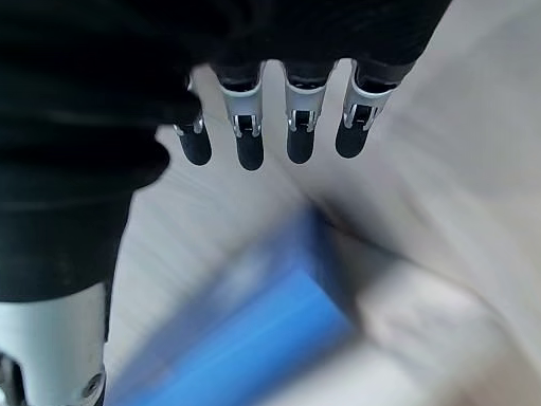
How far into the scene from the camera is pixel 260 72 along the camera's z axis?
123 mm

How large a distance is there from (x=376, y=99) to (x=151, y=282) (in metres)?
0.492

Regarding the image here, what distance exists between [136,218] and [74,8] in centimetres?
51.5

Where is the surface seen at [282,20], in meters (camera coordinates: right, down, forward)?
(0.002, -0.034, 0.067)

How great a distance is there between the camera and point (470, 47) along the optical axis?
121 millimetres

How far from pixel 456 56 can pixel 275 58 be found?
0.257 ft

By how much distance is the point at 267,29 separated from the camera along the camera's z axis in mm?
68

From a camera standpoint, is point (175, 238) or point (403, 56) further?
point (175, 238)

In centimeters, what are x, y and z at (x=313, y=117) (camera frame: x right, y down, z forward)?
(1.8, -3.5, 14.5)

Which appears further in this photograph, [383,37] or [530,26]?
[530,26]

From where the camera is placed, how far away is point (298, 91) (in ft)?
0.418

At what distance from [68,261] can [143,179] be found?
20 mm

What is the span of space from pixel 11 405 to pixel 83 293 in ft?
0.134

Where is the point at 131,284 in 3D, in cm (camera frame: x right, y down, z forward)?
(-22.8, 13.5, 52.1)

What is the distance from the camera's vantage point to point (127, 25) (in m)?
0.048

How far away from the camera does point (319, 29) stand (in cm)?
7.1

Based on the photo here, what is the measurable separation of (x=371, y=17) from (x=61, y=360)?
0.309 feet

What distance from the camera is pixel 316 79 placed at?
11.6 cm

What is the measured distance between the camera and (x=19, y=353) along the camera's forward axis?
0.202ft

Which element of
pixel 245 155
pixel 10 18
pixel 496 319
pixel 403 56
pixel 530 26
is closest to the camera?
pixel 10 18

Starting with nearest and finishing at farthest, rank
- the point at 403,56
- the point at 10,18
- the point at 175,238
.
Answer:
the point at 10,18
the point at 403,56
the point at 175,238

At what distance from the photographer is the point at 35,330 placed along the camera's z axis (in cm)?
6.0

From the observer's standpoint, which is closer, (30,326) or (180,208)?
(30,326)
